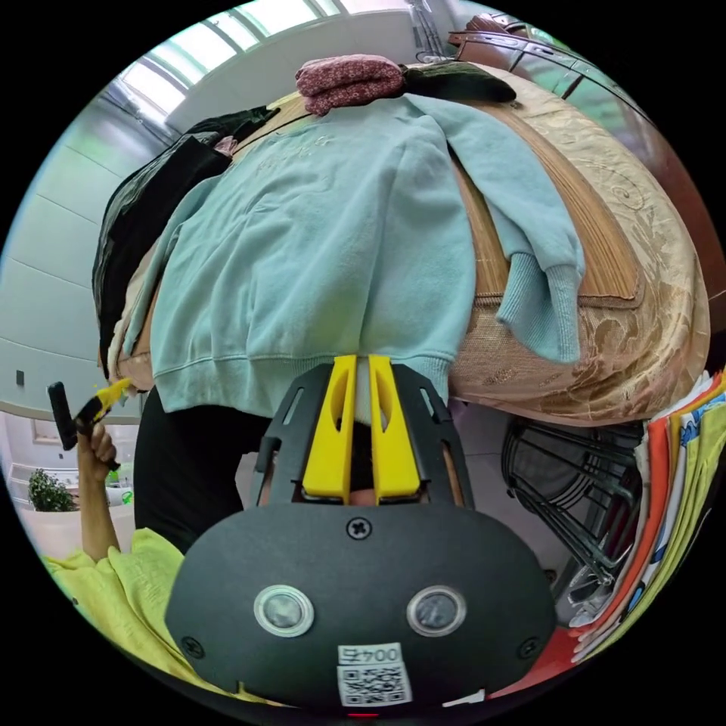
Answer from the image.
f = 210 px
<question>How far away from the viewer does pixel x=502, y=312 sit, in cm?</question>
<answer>14.0 centimetres</answer>
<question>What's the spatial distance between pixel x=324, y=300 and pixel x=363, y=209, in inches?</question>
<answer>3.8 inches</answer>
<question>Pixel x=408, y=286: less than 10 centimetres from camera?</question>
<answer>no</answer>
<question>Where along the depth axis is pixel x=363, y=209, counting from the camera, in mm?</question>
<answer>163 millimetres</answer>
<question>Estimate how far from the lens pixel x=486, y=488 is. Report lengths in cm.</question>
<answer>63.5 centimetres</answer>
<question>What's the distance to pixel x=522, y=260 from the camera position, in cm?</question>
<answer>13.4 centimetres</answer>
